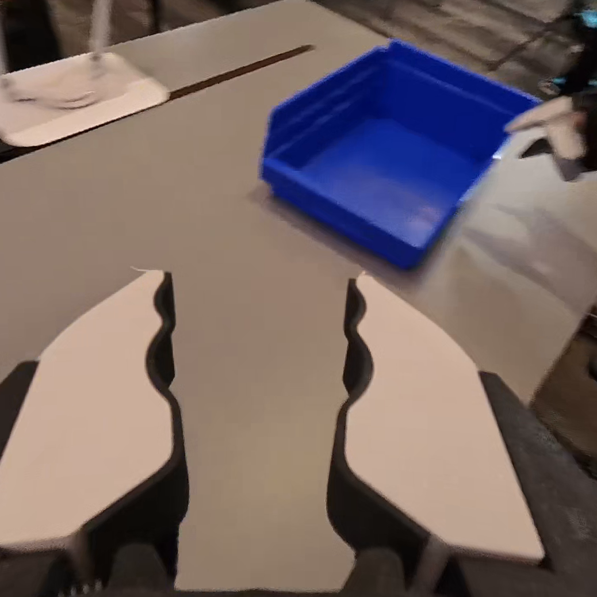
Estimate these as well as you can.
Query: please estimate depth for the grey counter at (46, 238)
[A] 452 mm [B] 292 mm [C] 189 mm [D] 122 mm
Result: [A]
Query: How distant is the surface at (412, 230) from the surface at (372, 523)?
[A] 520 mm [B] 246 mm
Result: [A]
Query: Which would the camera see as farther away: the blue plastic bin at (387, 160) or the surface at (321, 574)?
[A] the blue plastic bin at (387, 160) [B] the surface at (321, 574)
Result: [A]
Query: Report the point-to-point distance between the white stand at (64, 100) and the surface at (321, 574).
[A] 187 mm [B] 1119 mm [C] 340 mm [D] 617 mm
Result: [D]
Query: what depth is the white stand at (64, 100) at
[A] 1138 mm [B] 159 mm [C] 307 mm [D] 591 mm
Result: [D]
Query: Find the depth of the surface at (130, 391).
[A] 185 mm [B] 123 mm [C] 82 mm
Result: [C]
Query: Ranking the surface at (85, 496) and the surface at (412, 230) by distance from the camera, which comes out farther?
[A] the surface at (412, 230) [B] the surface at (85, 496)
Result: [A]
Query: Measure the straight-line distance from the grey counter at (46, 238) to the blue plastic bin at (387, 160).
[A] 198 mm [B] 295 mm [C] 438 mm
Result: [C]
